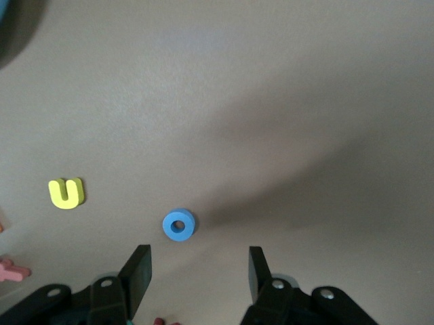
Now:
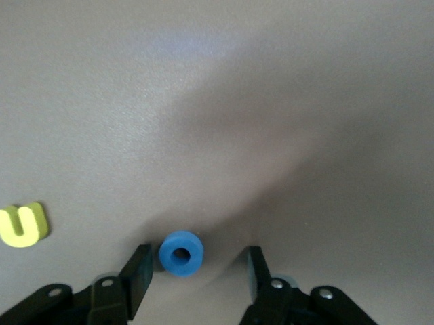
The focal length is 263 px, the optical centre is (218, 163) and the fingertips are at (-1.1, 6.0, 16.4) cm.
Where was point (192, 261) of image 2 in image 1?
[186, 230]
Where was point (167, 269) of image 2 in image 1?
[168, 234]
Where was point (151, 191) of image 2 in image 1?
[161, 178]
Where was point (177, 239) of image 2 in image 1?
[176, 214]
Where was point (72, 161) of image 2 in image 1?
[107, 151]
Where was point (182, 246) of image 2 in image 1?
[179, 219]
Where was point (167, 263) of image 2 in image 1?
[168, 230]
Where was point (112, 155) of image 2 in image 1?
[136, 149]
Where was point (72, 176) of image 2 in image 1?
[105, 161]
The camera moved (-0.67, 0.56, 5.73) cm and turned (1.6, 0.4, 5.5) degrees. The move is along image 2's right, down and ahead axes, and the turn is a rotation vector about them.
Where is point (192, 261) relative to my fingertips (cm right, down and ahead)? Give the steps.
In image 1: (186, 230)
Lens distortion: small
Corrected for the turn = (186, 230) rotated by (-1.6, -0.4, -5.5) degrees = (191, 241)
Parallax in y = 241 - 261 = -20 px
Pixels from centre = 241 - 163 = 78 px
Depth = (focal length · move down - pixels from centre · move ahead) / parallax = (263 · 0.56 - 78 · 5.73) / (-20) = (147.28 - 446.94) / (-20) = -299.66 / (-20) = 15.0 cm
Right of the camera = (x - centre x) · depth / focal length = (192 - 218) · 15.0 / 263 = -1.5 cm
Down from the camera = (y - centre y) · depth / focal length = (261 - 163) · 15.0 / 263 = 5.6 cm
Offset = (right, down, depth) - fingertips = (-1.5, 5.6, 15.0) - (-1.1, 6.0, 16.4) = (-0.4, -0.4, -1.4) cm
Would the fingertips close on that exact spot? yes
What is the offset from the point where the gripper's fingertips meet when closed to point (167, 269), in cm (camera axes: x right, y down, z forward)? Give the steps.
In image 1: (168, 234)
Lens distortion: small
Corrected for the turn = (168, 234) rotated by (-1.6, -0.4, -5.5) degrees = (173, 247)
Parallax in y = 247 - 269 = -22 px
Pixels from centre = 247 - 163 = 84 px
Depth = (focal length · move down - pixels from centre · move ahead) / parallax = (263 · 0.56 - 84 · 5.73) / (-22) = (147.28 - 481.32) / (-22) = -334.04 / (-22) = 15.2 cm
Right of the camera = (x - centre x) · depth / focal length = (167 - 218) · 15.2 / 263 = -2.9 cm
Down from the camera = (y - centre y) · depth / focal length = (269 - 163) · 15.2 / 263 = 6.1 cm
Offset = (right, down, depth) - fingertips = (-2.9, 6.1, 15.2) - (-1.1, 6.0, 16.4) = (-1.8, 0.1, -1.2) cm
Would the fingertips close on that exact spot? yes
